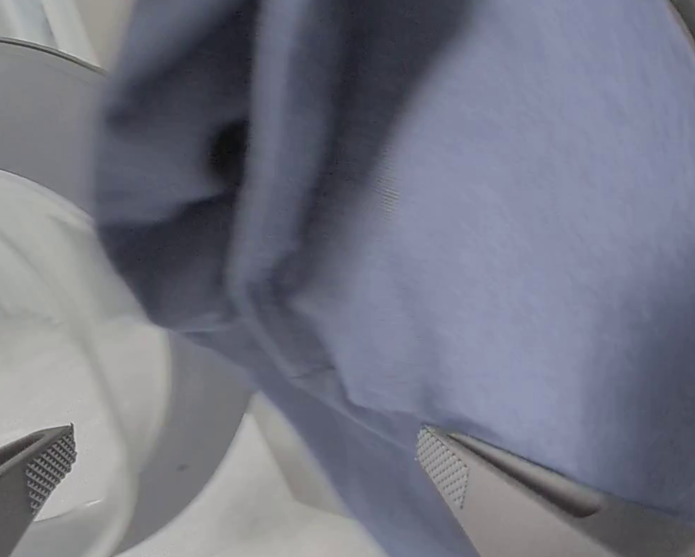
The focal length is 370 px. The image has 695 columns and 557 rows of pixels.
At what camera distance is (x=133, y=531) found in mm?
251

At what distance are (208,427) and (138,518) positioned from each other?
112 mm

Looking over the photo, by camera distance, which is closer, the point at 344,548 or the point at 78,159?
the point at 78,159

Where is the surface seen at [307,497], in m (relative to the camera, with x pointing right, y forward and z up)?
(-0.044, 0.520, -0.330)

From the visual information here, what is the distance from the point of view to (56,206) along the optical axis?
17.0 cm

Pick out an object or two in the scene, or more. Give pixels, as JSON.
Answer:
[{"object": "blue garment", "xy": [480, 196]}]

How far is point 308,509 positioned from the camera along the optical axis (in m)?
0.530

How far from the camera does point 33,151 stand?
153 millimetres

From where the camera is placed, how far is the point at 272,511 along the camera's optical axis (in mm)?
533

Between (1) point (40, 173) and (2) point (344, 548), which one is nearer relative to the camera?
(1) point (40, 173)

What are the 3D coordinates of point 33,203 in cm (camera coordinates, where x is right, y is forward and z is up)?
(-17.9, 16.0, 4.2)

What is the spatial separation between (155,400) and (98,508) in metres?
0.119

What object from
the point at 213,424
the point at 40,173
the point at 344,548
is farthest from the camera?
the point at 344,548

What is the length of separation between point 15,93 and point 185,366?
0.214 m

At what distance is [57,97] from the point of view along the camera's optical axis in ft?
0.501

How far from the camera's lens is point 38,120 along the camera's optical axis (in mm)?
149

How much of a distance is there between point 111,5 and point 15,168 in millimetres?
163

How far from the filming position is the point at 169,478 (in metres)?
0.261
